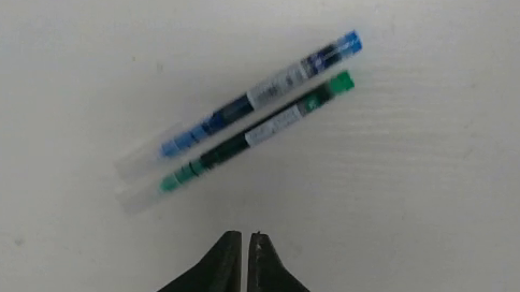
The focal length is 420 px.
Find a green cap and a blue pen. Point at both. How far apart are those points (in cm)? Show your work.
Green cap: pixel (341, 83), depth ≈ 20.2 cm
Blue pen: pixel (270, 90), depth ≈ 20.5 cm
Offset across the image ≈ 3.4 cm
Depth offset = 20.5 - 20.2 = 0.3 cm
Straight-line distance = sqrt(offset across the image^2 + depth offset^2) = sqrt(3.4^2 + 0.3^2) = 3.4 cm
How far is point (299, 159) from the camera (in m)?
0.223
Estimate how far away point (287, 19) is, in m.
0.196
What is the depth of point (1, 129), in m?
0.230
